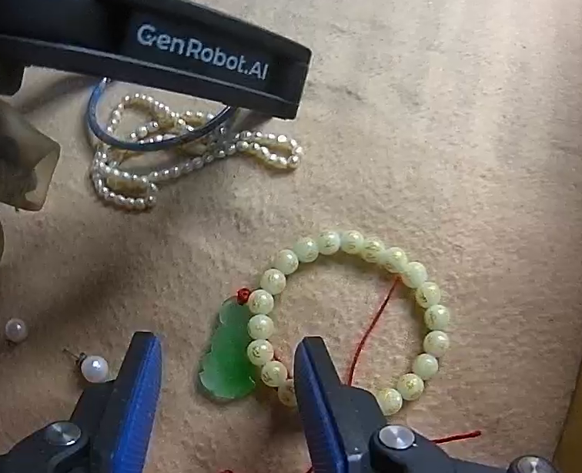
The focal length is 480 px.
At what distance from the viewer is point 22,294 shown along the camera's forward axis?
0.154 metres

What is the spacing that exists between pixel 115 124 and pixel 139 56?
10.9 cm

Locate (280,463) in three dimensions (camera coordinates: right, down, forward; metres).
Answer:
(-0.001, 0.065, 0.126)

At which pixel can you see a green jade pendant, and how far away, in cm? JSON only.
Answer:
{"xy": [228, 357], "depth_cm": 14.0}

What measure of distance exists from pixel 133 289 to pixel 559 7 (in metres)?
0.241

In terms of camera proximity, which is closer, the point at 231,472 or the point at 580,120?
the point at 231,472

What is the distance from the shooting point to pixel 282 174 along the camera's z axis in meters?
0.165

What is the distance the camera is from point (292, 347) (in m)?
0.140

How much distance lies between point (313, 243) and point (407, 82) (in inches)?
3.17

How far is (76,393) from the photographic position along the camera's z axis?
0.138 meters

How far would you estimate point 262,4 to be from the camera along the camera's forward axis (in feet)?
0.677

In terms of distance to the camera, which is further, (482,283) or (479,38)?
(479,38)

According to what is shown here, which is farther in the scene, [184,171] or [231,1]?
[231,1]

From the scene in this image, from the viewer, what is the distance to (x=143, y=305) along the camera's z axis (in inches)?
5.86

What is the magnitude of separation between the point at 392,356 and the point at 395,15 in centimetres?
14.9

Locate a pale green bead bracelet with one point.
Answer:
(427, 294)

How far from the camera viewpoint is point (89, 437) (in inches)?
2.97

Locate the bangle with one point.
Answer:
(105,129)

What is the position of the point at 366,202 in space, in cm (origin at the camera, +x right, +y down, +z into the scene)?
(2.5, -1.1, 15.8)

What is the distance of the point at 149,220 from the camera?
16.2 cm
